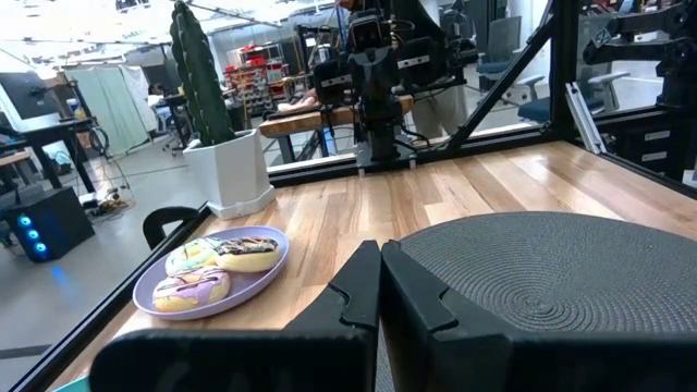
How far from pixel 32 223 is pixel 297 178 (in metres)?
2.77

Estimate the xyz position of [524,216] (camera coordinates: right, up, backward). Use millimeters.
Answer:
(229, -23, -464)

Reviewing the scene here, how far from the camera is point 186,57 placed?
0.61 meters

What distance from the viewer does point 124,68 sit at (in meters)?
3.94

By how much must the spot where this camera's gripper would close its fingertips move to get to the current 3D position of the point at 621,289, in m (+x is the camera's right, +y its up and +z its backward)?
(0.231, -0.061, -0.202)

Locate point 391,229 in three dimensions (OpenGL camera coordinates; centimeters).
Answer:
(5.9, -4.4, -51.5)

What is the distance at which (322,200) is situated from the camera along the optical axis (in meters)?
0.67

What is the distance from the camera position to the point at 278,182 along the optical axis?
0.80 meters

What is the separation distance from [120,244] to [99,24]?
8.551 feet

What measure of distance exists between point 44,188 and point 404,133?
11.851ft

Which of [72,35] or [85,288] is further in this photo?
[72,35]

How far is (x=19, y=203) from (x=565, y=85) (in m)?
3.42

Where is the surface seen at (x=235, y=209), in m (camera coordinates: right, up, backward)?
(-0.220, -0.020, -0.672)

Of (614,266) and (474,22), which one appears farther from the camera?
(474,22)

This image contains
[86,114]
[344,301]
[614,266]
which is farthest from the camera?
[86,114]

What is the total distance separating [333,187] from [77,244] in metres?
3.03

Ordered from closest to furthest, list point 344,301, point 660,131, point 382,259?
point 344,301
point 382,259
point 660,131

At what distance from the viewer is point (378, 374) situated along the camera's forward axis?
0.28 m

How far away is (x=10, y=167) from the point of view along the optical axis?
294.9 cm

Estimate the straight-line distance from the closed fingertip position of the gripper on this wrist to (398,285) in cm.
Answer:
3.2

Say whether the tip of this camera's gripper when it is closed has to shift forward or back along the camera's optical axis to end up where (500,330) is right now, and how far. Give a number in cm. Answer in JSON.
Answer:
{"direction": "back", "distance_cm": 5.3}

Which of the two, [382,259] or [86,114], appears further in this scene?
[86,114]

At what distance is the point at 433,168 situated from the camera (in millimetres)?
717

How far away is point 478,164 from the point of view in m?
0.68

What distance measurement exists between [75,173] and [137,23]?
69.38 inches

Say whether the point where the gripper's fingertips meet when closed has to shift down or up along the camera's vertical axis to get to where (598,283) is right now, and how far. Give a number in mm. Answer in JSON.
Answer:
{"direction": "down", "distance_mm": 59}

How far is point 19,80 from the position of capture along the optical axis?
310.5cm
